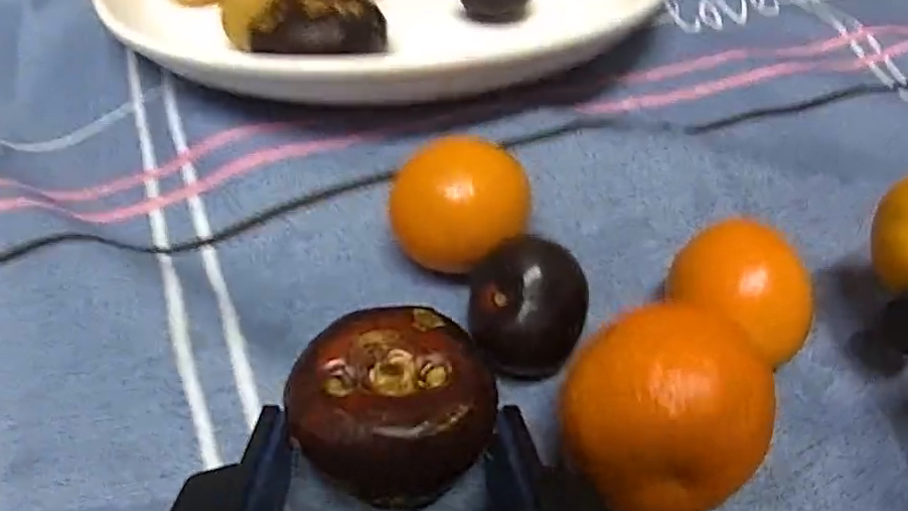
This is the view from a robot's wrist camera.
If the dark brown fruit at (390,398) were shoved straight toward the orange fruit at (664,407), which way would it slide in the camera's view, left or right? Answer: right
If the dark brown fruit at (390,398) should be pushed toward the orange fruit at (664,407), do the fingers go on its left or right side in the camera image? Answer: left
